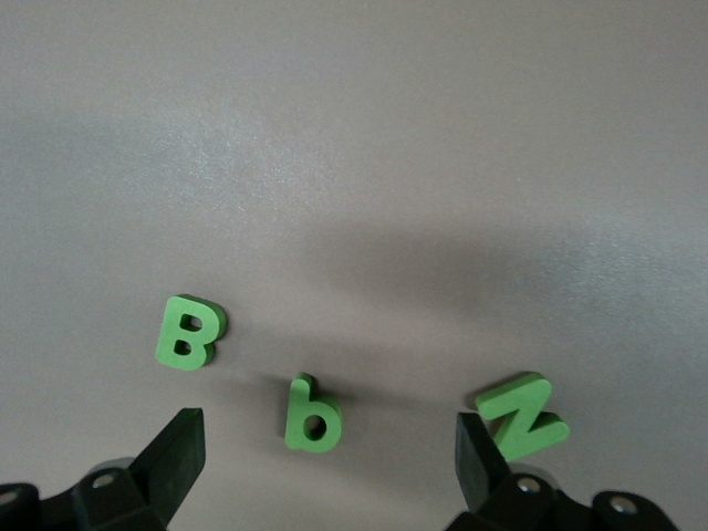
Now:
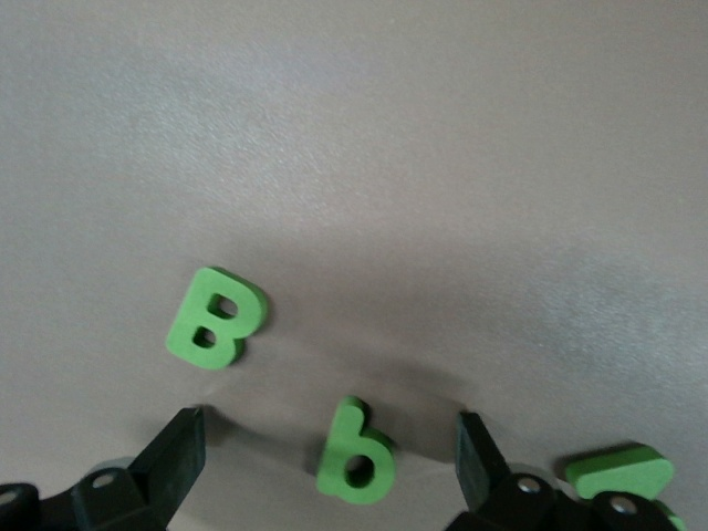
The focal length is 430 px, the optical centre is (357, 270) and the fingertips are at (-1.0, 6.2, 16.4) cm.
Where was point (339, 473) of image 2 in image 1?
[300, 431]
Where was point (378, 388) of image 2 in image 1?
[320, 363]
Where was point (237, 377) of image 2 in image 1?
[213, 373]
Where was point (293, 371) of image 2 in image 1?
[254, 361]
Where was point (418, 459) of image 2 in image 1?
[360, 411]
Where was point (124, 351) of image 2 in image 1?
[128, 368]
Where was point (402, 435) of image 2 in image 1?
[344, 394]
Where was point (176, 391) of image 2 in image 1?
[171, 391]
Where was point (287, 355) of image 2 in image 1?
[247, 350]
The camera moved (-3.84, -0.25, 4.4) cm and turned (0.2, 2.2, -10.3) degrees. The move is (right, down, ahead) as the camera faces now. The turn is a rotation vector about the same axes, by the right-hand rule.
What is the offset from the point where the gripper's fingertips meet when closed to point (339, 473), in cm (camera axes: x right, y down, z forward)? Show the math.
Match in image 1: (300, 431)
Lens distortion: small
Without the rotation = (300, 431) rotated by (-0.2, -2.2, 10.3) degrees = (255, 419)
Disparity in x = 255 − 339 = -84 px
Pixels from centre = 255 − 357 = -102 px
Depth = (focal length × move right − pixels from centre × move ahead) / disparity = (430 × (-3.84) − (-102) × 4.4) / (-84) = (-1651.2 − (-448.8)) / (-84) = -1202.4 / (-84) = 14.3 cm
Right of the camera = (x − centre x) × depth / focal length = (339 − 357) × 14.3 / 430 = -0.6 cm
Down from the camera = (y − centre y) × depth / focal length = (473 − 270) × 14.3 / 430 = 6.8 cm
Offset = (right, down, depth) − fingertips = (-0.6, 6.8, 14.3) − (-1.0, 6.2, 16.4) = (0.4, 0.6, -2.1) cm
Is that point where the fingertips would close? yes
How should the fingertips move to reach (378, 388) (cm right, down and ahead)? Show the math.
Match in image 1: (320, 363)
Lens distortion: small
Without the rotation = (320, 363) rotated by (-0.2, -2.2, 10.3) degrees = (287, 355)
Disparity in x = 287 − 378 = -91 px
Pixels from centre = 287 − 357 = -70 px
Depth = (focal length × move right − pixels from centre × move ahead) / disparity = (430 × (-3.84) − (-70) × 4.4) / (-91) = (-1651.2 − (-308)) / (-91) = -1343.2 / (-91) = 14.8 cm
Right of the camera = (x − centre x) × depth / focal length = (378 − 357) × 14.8 / 430 = 0.7 cm
Down from the camera = (y − centre y) × depth / focal length = (388 − 270) × 14.8 / 430 = 4.1 cm
Offset = (right, down, depth) − fingertips = (0.7, 4.1, 14.8) − (-1.0, 6.2, 16.4) = (1.7, -2.1, -1.6) cm
Is that point where the fingertips would close? no
